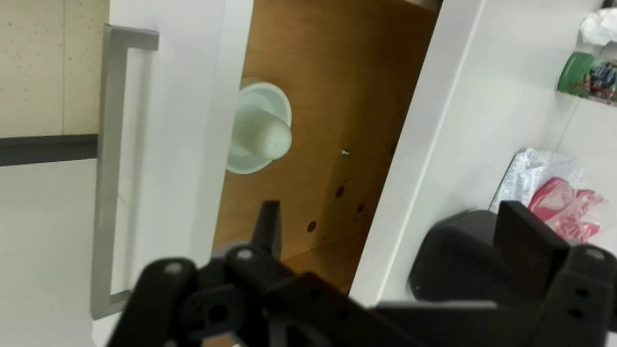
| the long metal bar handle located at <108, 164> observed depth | 11.2 inches |
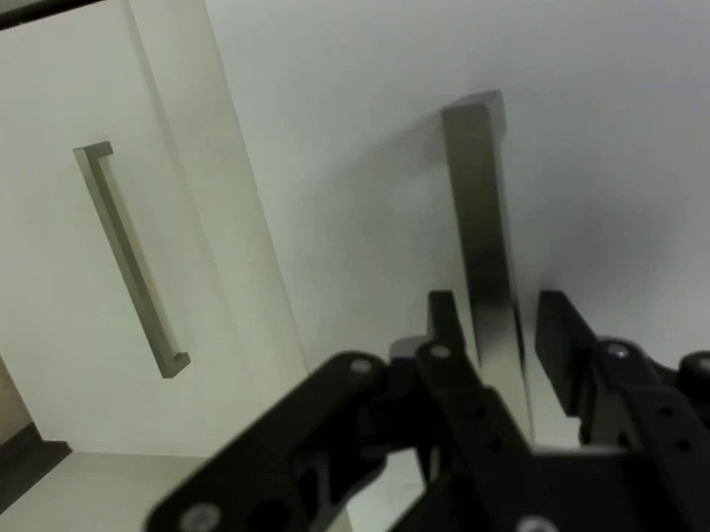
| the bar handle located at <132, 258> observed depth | 21.6 inches |
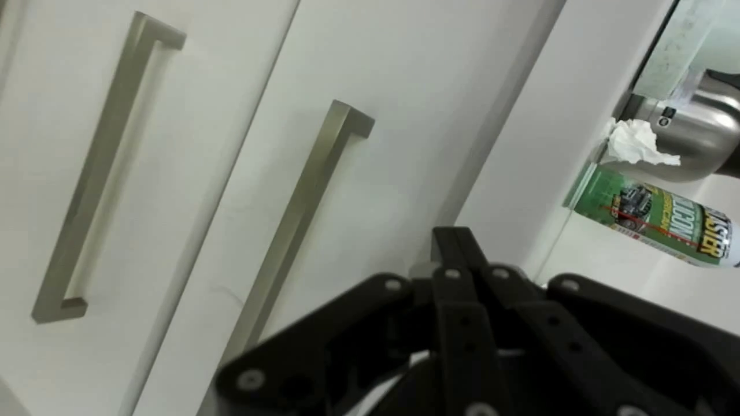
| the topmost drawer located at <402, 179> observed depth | 9.6 inches |
